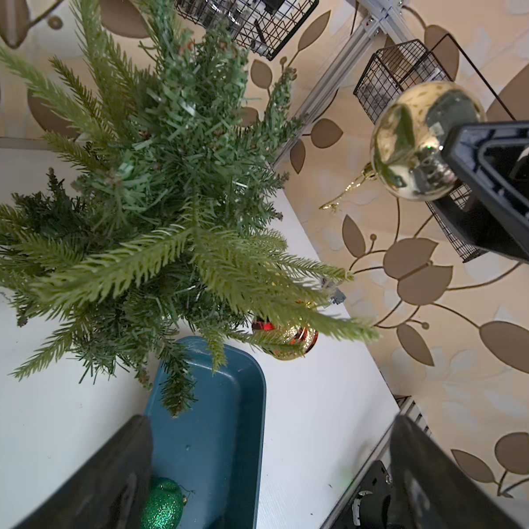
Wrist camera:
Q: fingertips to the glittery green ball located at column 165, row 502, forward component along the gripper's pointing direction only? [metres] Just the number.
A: 0.117
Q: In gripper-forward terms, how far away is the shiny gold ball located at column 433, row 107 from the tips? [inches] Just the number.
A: 4.4
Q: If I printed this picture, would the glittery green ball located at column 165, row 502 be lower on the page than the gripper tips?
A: yes
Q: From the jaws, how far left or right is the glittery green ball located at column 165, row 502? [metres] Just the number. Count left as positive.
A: 0.118
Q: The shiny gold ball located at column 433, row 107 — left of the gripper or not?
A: no
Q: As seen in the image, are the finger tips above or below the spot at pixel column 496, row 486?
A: above
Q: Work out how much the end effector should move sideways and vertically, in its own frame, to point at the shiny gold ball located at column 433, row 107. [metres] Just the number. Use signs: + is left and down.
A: (-0.085, -0.087)
